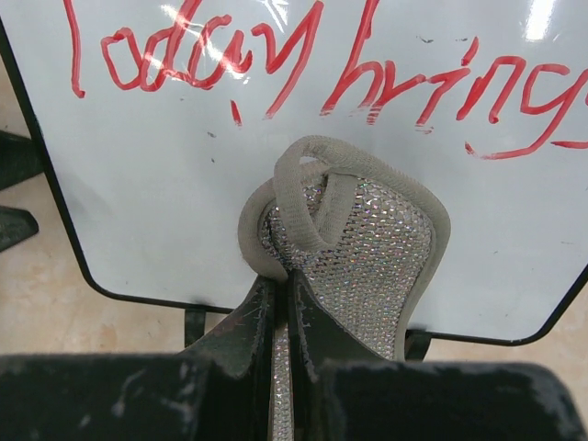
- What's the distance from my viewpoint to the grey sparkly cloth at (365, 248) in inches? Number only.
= 5.3
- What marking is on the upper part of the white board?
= Red handwriting
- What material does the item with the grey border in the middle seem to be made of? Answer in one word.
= Fabric
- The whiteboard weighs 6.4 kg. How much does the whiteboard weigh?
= The whiteboard weighs 6.4 kg.
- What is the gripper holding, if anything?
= The gripper is holding a grey, mesh-like cloth with a thick border.
